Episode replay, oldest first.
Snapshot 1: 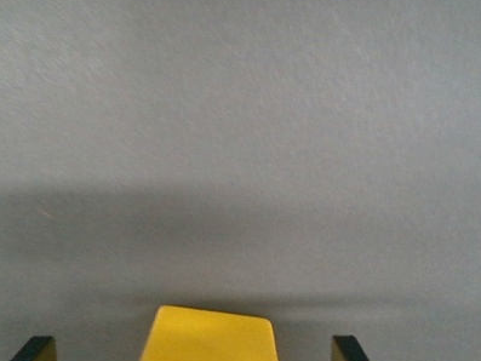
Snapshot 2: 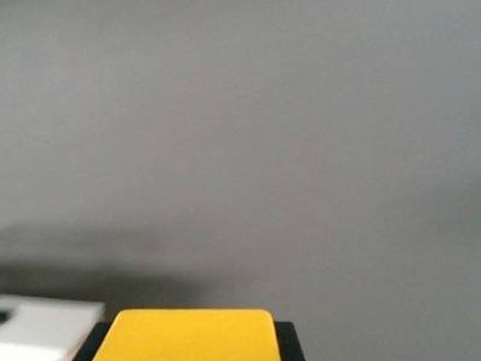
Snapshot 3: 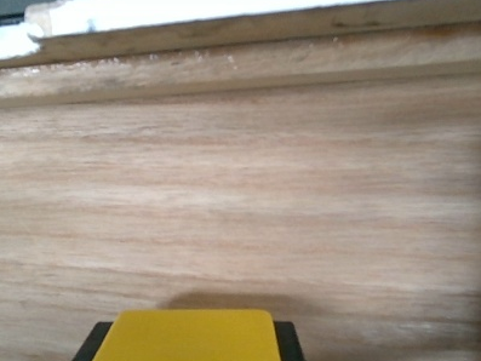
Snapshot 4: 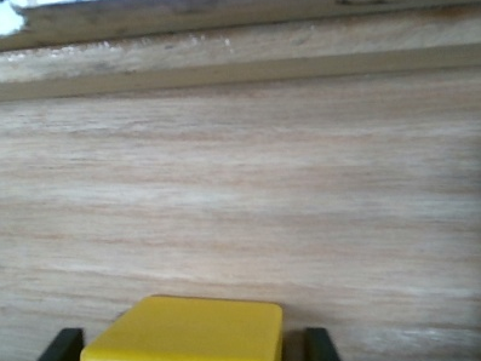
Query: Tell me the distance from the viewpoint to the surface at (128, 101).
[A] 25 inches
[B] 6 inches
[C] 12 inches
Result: B
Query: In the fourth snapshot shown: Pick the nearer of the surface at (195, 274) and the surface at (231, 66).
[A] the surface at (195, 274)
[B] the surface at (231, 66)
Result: B
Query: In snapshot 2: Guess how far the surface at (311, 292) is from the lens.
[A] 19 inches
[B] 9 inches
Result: A
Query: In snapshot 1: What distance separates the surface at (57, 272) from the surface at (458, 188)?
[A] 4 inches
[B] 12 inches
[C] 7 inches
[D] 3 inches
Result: C
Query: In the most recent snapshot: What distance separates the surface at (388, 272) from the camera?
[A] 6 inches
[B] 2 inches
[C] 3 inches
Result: A
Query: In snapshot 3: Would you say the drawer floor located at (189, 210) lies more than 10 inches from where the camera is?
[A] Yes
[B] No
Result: B
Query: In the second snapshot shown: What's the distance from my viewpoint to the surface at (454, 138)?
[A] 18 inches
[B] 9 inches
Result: A
